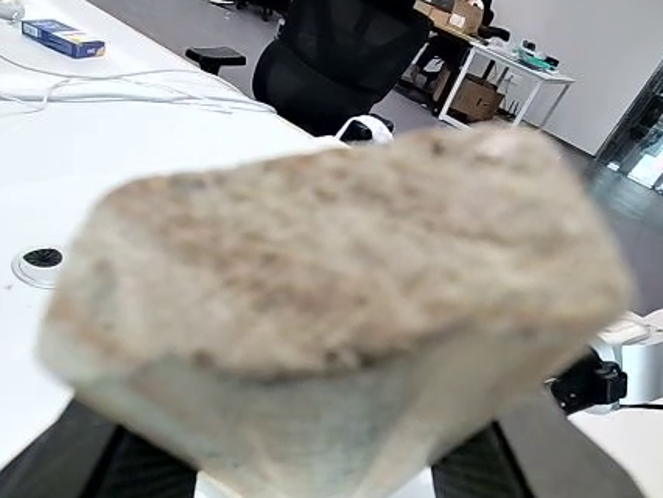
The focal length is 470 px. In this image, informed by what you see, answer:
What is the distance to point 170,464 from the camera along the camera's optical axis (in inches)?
2.77

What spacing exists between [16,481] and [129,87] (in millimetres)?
840

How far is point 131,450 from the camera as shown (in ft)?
0.195

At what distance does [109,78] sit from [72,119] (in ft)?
0.605

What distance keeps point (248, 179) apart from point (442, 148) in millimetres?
23

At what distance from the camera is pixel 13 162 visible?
0.505m

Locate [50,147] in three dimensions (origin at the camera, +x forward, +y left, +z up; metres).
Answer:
(0.559, 0.333, 0.120)

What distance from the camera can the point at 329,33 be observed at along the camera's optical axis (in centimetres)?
170.9

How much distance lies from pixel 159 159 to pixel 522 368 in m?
0.640

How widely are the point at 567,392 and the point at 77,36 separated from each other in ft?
2.971

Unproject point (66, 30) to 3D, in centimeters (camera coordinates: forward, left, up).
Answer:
(83.7, 45.7, 37.3)

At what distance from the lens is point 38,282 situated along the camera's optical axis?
0.372 m

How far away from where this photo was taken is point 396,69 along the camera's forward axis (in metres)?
1.685

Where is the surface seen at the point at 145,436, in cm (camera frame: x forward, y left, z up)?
(6.1, 2.5, -2.6)

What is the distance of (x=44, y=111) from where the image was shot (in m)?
0.624

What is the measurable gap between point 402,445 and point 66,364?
4.3 cm

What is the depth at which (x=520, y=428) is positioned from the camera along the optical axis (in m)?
0.062

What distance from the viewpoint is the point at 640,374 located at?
12.17 inches
